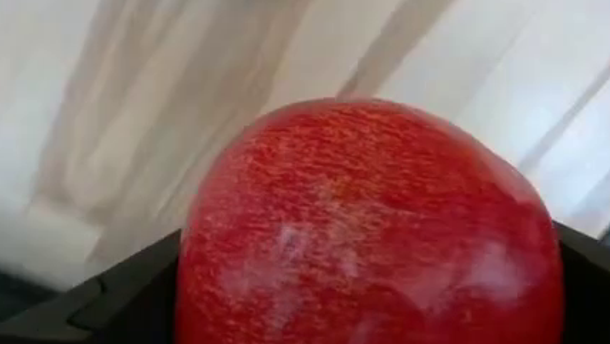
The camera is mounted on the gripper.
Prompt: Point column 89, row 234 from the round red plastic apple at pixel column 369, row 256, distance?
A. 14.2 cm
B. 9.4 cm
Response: A

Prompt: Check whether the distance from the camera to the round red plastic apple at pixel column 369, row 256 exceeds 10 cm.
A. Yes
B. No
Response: B

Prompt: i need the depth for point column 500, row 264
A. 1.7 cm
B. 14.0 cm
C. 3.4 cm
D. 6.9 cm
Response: D

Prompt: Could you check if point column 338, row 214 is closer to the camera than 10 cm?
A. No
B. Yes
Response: B

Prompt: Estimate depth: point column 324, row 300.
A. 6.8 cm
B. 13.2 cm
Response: A

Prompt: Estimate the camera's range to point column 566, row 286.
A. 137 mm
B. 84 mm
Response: B

